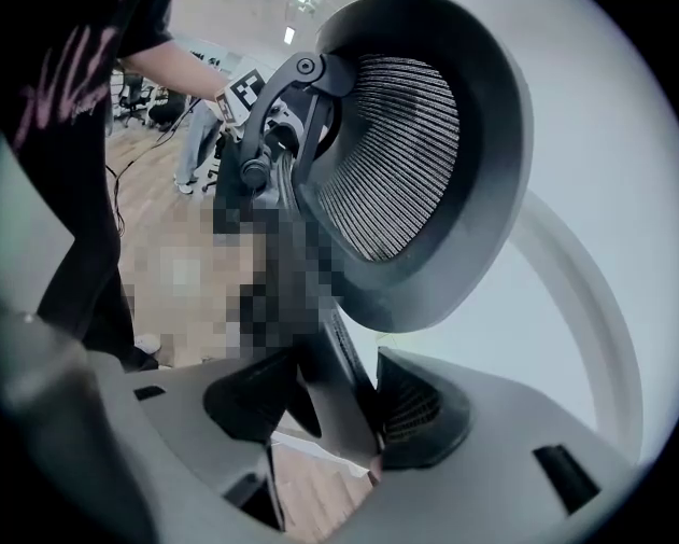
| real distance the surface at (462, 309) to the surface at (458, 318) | 45 mm. |
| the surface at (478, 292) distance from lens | 619 mm. |
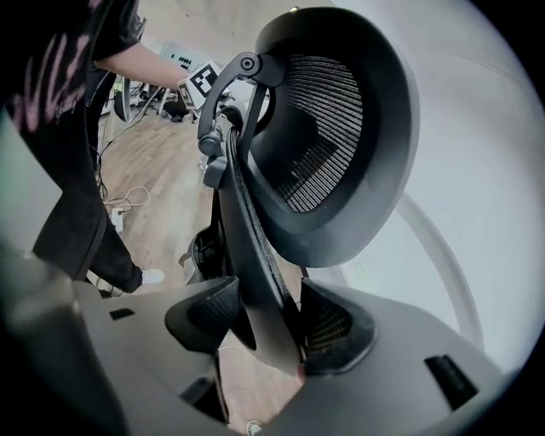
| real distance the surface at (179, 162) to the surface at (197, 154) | 487 mm. |
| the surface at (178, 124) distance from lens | 2225 mm. |
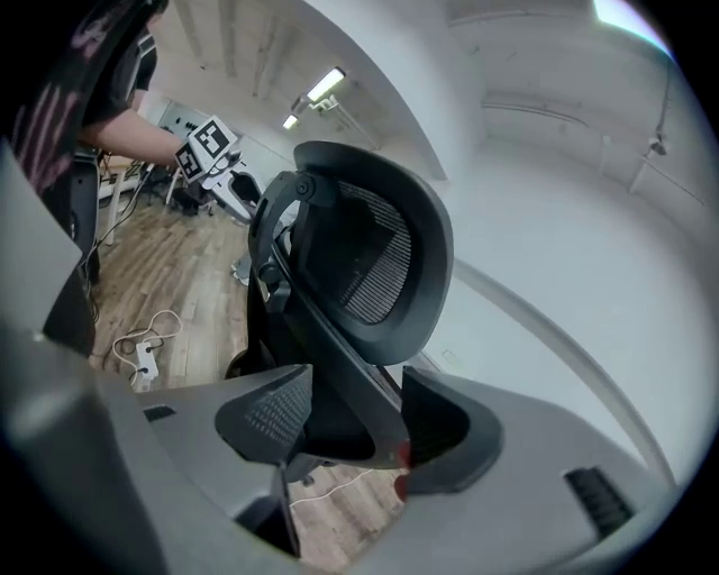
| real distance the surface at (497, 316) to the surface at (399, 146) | 3055 mm. |
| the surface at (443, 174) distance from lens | 1489 mm. |
